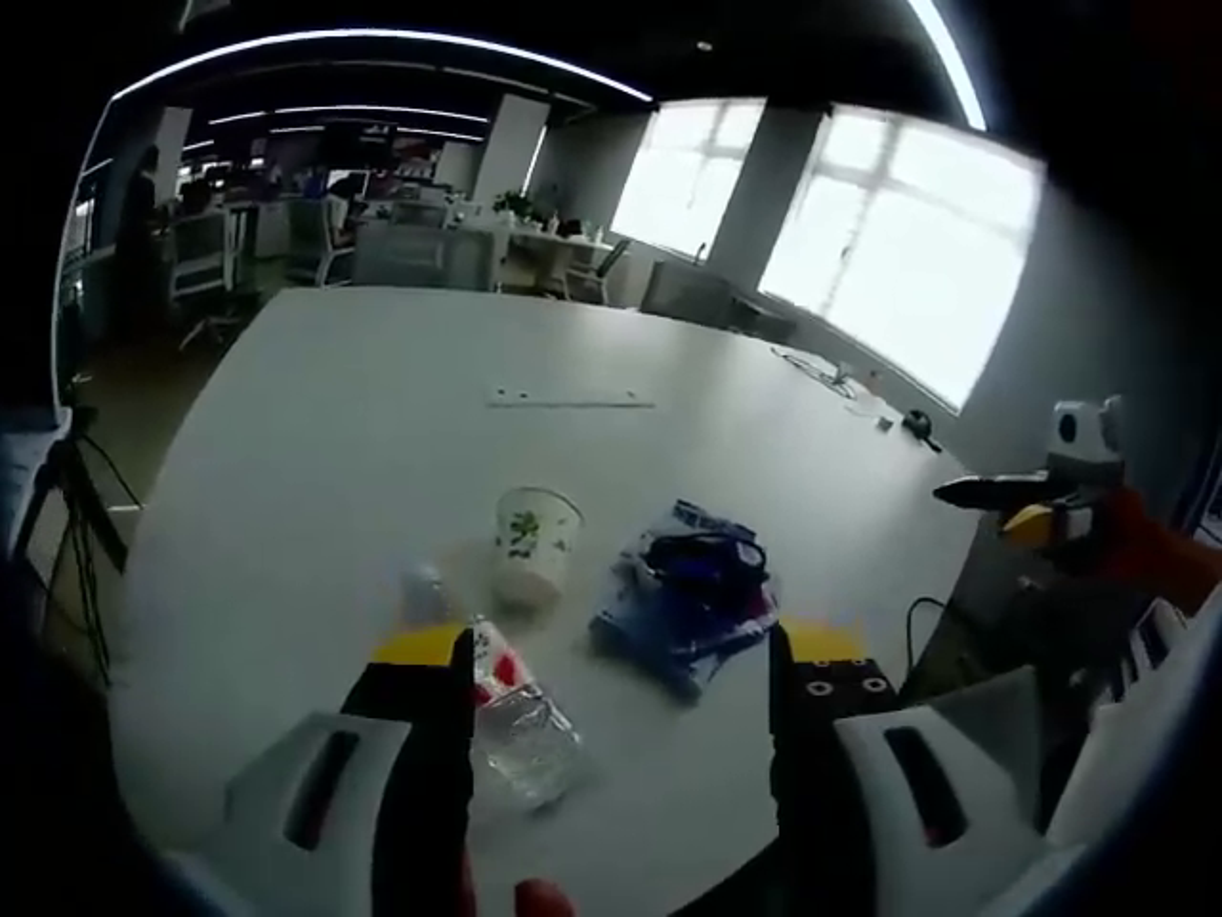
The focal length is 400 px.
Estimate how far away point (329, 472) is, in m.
0.328
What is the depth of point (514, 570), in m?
0.267
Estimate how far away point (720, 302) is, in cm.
226.1
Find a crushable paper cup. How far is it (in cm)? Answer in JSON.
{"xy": [535, 543], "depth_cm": 28.4}
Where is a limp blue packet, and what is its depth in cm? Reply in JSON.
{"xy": [684, 597], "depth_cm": 30.0}
